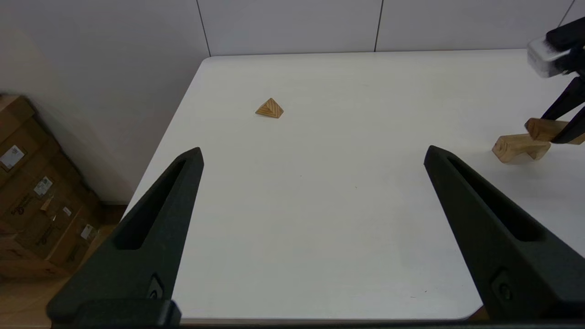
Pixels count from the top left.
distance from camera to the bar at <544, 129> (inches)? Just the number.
15
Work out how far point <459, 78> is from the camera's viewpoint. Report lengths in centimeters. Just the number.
62
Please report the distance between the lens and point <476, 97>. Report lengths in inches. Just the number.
22
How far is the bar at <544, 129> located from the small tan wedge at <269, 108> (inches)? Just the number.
16
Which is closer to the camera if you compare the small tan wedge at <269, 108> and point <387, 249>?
point <387, 249>
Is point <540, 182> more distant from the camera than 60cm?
no
